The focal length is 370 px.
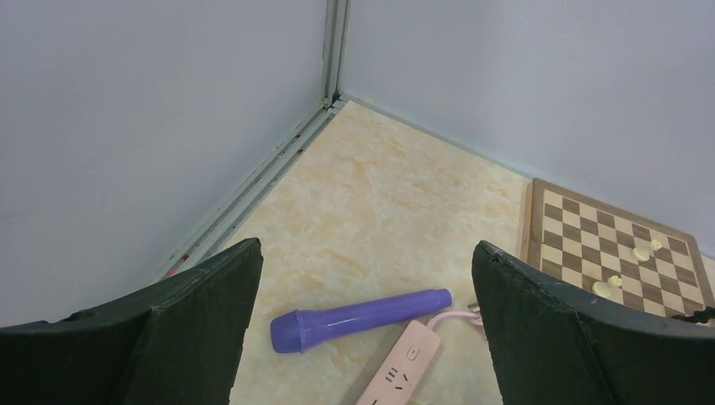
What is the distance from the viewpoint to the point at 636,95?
53.9 centimetres

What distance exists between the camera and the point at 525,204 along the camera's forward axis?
637 mm

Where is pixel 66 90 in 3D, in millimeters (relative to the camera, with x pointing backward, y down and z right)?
(-293, -91, -242)

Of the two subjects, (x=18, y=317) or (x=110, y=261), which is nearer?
(x=18, y=317)

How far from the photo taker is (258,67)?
20.51 inches

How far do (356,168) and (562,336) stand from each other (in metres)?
0.562

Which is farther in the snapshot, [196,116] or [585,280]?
[585,280]

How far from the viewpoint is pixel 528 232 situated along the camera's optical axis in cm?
58.2

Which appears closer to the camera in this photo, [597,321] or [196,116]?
[597,321]

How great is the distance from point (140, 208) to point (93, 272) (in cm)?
8.4

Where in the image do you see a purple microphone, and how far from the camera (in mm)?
(358,319), 438 mm

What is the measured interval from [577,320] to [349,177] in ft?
1.801

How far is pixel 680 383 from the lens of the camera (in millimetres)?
52

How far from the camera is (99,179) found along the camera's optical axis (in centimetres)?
36.0

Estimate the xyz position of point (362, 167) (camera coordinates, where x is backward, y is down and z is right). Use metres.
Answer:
(-0.634, -0.061, -0.001)

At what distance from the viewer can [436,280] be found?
523 millimetres

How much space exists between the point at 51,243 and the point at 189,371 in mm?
356

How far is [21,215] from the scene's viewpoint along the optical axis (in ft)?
1.001
